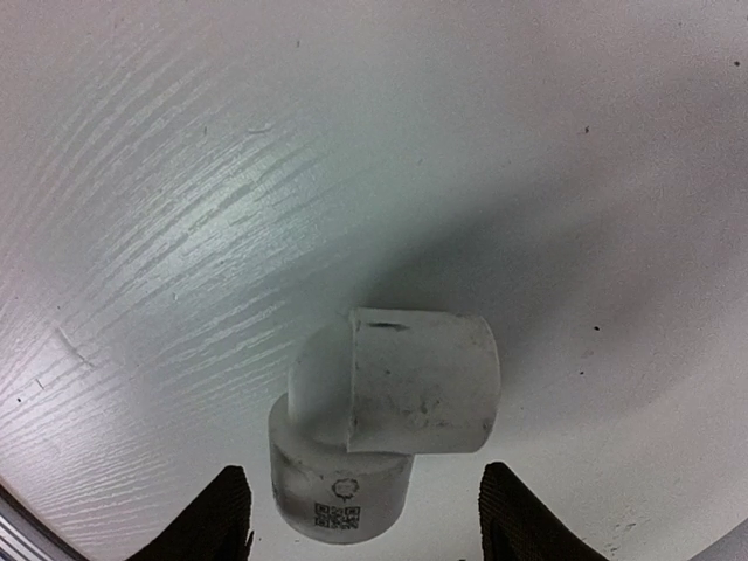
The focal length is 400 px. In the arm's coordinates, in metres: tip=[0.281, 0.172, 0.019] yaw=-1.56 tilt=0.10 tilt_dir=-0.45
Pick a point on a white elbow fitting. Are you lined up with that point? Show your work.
White elbow fitting: at (392, 427)
Where the gripper would land: (374, 482)
Error right in the picture ≈ 0.003 m
Error up in the picture ≈ 0.027 m
Picture right, in the arm's axes = (cos(yaw), sin(yaw)) = (cos(-1.56), sin(-1.56)) = (0.011, -1.000)
Picture up, in the arm's axes = (-sin(yaw), cos(yaw)) = (1.000, 0.011)
Move = error right × picture right + error up × picture up = 0.003 × (0.011, -1.000) + 0.027 × (1.000, 0.011) = (0.027, -0.003) m
New position = tip + move = (0.281, 0.172) + (0.027, -0.003) = (0.308, 0.169) m
Length of the move = √(0.027² + (-0.003)²) = 0.027 m
Lined up (within 0.02 m)? 0.027 ≥ 0.02, so no
